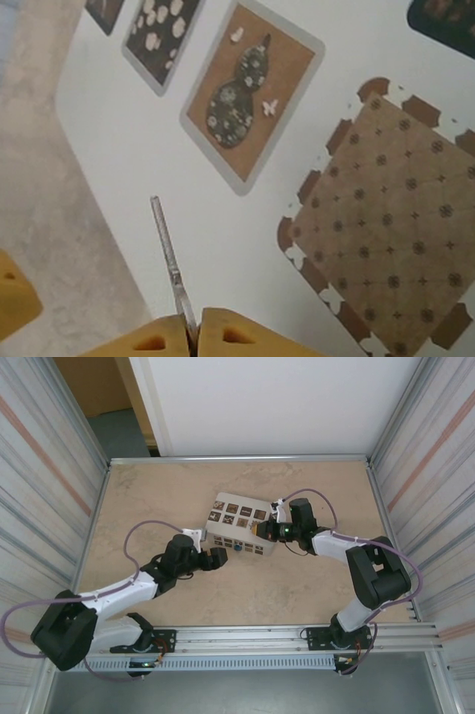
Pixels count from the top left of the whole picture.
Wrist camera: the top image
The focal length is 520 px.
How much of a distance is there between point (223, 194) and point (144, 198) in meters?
0.04

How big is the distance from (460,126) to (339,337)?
0.04 metres

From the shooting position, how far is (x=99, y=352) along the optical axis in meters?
0.08

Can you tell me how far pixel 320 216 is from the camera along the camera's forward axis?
0.10 meters

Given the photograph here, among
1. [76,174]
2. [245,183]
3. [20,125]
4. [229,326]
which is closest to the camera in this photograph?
[229,326]

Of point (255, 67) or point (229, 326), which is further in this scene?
point (255, 67)

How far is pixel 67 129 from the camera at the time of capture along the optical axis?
0.683 ft

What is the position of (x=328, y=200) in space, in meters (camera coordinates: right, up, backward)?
(0.017, -0.004, -0.101)

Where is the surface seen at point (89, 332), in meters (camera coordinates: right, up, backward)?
(-0.099, -0.102, -0.346)

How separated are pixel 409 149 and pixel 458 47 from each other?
0.02 meters

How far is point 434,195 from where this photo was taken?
0.279ft

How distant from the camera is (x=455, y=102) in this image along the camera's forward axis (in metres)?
0.08

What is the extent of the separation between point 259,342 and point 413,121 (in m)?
0.04

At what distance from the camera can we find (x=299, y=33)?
0.11m

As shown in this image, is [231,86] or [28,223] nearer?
[231,86]

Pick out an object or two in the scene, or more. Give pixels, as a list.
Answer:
- thin metal key (167, 257)

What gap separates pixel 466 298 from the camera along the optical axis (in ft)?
0.26

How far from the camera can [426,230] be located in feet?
0.28
